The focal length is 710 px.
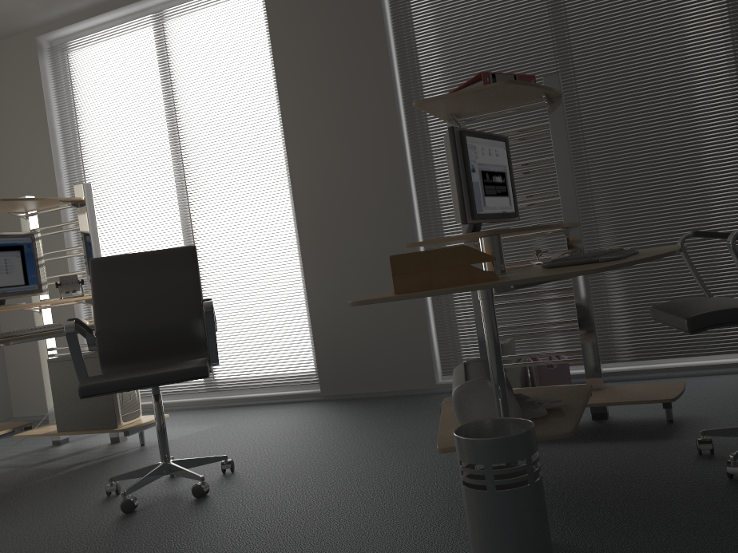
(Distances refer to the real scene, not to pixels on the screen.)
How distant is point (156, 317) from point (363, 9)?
2.37 m

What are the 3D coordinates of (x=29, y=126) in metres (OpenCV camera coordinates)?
(-2.63, -1.16, 5.50)

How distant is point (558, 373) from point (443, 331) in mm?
848

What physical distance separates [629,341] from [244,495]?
233cm

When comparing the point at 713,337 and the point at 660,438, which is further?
the point at 713,337

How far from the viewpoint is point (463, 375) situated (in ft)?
7.49

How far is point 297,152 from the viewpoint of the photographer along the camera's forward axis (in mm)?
4622

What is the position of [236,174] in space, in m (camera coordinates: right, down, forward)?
(-0.94, -0.73, 5.03)

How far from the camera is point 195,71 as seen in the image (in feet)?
16.4

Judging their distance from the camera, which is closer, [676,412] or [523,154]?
[676,412]

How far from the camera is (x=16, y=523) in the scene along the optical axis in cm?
288

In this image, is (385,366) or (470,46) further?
(385,366)

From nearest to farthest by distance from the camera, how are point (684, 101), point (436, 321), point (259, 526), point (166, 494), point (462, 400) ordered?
point (462, 400), point (259, 526), point (166, 494), point (684, 101), point (436, 321)

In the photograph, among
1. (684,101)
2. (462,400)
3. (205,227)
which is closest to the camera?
(462,400)

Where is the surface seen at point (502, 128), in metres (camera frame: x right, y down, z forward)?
(0.79, -0.88, 4.17)

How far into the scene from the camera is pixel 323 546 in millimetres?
2169

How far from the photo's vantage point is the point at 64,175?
5.51 m

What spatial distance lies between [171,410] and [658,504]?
378 centimetres

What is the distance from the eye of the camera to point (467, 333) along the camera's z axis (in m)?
4.33

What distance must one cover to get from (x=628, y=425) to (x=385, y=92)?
244 cm

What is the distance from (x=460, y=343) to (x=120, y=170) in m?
2.87

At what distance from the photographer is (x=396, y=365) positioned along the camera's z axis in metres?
4.45

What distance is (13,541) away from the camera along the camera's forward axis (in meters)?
2.66
